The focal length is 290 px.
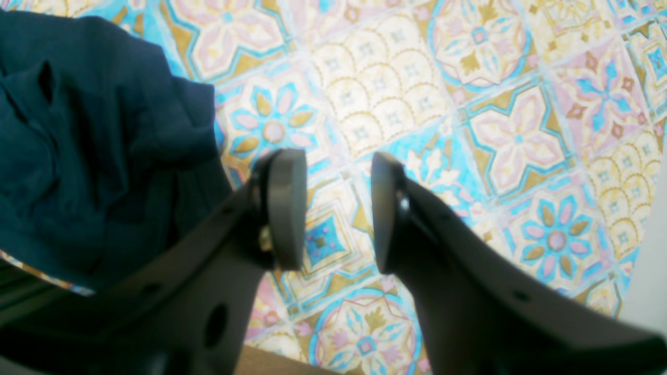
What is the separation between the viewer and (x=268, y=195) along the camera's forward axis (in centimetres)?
8.6

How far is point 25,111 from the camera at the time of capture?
183 millimetres

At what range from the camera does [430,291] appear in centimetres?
8.0

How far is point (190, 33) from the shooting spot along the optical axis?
0.207 meters

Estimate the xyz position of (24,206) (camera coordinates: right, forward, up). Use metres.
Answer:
(-0.204, 0.184, -0.012)

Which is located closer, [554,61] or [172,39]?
[172,39]

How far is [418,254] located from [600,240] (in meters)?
0.267

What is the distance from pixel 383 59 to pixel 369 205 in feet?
0.374

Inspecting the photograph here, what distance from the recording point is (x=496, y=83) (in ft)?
0.766

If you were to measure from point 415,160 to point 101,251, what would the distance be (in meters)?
0.233

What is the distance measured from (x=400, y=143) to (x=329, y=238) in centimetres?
9.2

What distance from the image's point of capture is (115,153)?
0.597ft

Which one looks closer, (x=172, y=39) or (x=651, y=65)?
(x=172, y=39)

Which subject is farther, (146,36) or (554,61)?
(554,61)

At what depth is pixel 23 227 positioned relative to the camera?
18.6 cm

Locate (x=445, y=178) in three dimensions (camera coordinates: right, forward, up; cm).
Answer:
(8.9, 22.8, 0.7)

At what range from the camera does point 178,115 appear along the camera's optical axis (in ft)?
0.631

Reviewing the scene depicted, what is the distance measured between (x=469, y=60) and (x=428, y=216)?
206 mm

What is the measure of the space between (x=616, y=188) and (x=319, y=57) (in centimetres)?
28.1

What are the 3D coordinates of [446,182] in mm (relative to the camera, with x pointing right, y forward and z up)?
(89, 228, 5)

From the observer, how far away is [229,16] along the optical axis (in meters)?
0.210
